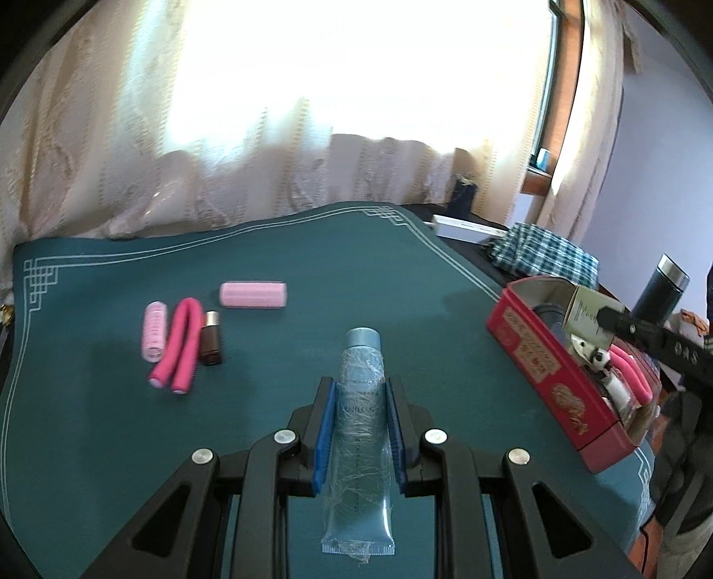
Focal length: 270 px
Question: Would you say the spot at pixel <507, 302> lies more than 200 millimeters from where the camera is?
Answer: Yes.

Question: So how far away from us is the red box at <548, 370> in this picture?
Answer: 22.7 centimeters.

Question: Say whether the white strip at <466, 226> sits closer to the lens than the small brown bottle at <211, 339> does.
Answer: No.

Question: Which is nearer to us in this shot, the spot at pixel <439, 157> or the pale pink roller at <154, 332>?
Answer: The pale pink roller at <154, 332>.

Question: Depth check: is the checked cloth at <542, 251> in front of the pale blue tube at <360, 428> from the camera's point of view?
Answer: No.

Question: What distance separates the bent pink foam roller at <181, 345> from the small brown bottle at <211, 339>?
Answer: 3.6 centimeters.

